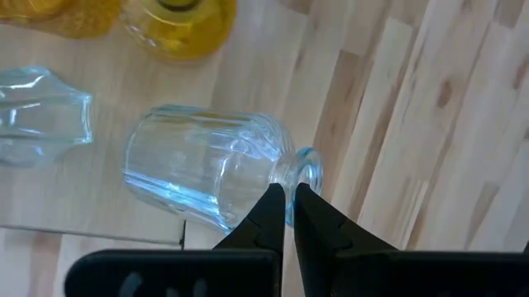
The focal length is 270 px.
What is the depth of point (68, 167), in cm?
19.6
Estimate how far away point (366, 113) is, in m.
0.300
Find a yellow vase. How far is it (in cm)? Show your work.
Location: (180, 27)
Edge pixels: (128, 30), (231, 30)
Size in the image = 231 - 128 = 103 px
Actual size ~ 7.3 cm
Depth = focal length * actual size / size in the image = 270 * 7.3 / 103 = 19.1 cm
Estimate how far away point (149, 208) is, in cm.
21.7
